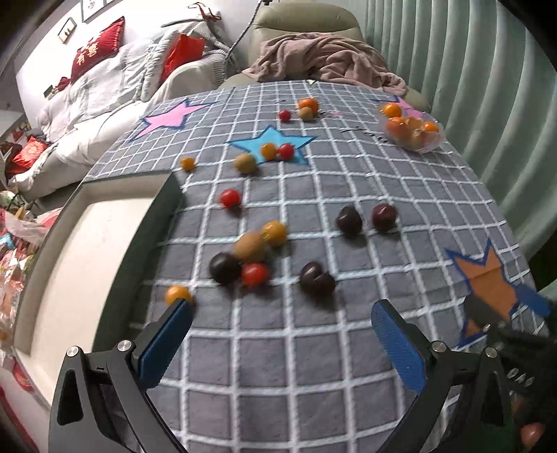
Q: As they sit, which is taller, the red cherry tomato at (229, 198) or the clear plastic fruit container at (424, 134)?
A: the clear plastic fruit container
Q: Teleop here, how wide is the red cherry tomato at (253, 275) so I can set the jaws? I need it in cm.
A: around 2.0 centimetres
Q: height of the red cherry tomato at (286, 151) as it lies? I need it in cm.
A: around 1.6 centimetres
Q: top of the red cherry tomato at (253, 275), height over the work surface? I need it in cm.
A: around 1.6 centimetres
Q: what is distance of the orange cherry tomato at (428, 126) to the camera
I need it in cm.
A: around 25.5 centimetres
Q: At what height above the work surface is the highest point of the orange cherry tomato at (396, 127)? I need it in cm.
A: around 4.2 centimetres
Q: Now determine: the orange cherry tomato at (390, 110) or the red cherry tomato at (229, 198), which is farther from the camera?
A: the orange cherry tomato
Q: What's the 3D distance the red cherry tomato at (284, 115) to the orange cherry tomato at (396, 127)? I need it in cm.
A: around 18.5 centimetres
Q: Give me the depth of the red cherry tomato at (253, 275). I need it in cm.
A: around 15.5 centimetres
